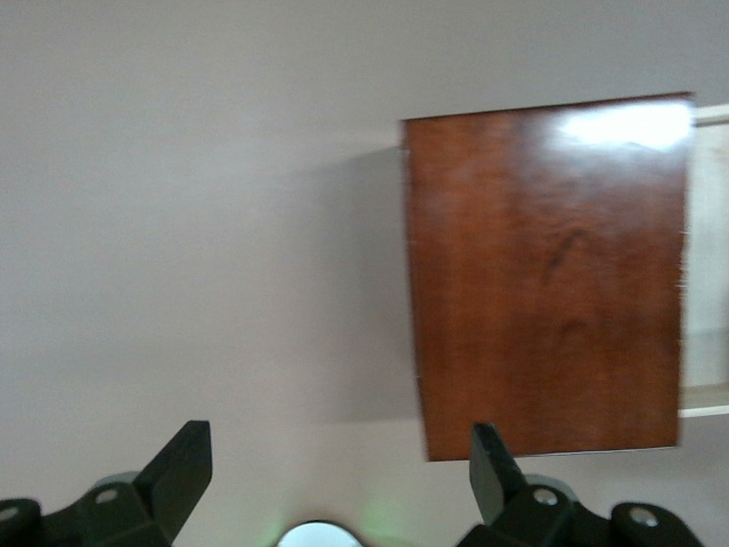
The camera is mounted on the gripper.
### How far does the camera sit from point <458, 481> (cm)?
69.5 centimeters.

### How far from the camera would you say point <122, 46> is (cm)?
60.8 centimeters.

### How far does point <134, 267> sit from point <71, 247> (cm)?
10.3 centimeters.

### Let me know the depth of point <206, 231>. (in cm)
64.7 centimeters.

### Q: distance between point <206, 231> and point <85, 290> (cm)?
21.7 centimeters.

